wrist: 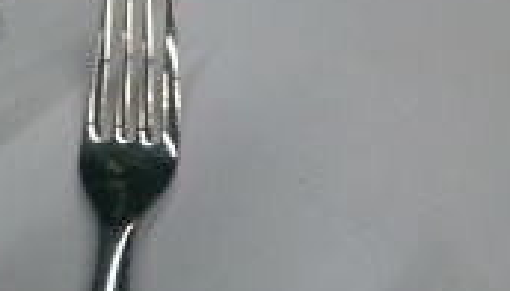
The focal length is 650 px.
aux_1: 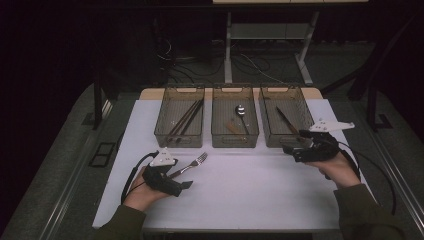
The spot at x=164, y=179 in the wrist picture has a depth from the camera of 0.159 m.
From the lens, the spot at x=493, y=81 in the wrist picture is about 0.194 m away.
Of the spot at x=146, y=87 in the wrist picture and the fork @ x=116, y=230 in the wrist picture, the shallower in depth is the fork @ x=116, y=230 in the wrist picture.
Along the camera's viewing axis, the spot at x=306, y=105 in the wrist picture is 0.180 m out.
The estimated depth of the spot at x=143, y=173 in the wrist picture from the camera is 0.159 m.
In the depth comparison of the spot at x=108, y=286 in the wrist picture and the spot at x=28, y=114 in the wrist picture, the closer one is the spot at x=108, y=286 in the wrist picture.
